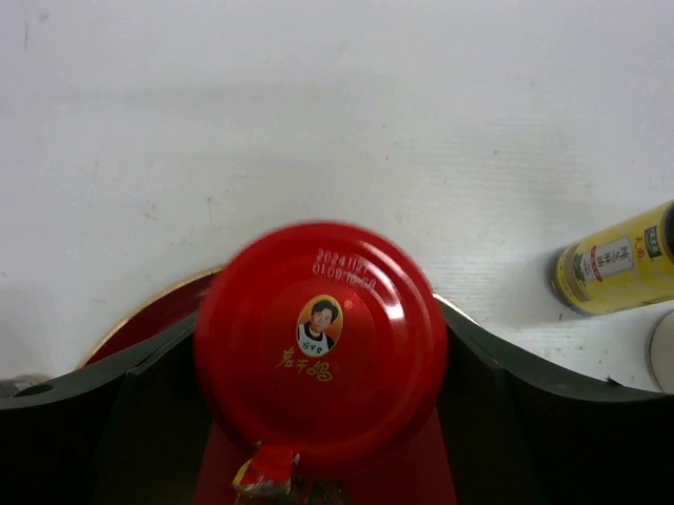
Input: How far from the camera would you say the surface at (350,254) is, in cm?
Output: That's 10.1 cm.
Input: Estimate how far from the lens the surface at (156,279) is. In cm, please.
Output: Estimated at 27.3 cm.
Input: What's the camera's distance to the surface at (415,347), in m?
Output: 0.098 m or so.
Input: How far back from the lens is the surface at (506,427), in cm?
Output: Its depth is about 7.7 cm.
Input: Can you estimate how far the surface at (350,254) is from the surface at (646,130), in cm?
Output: 27.2 cm or so.
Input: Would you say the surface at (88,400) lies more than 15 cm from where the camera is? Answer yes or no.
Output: No
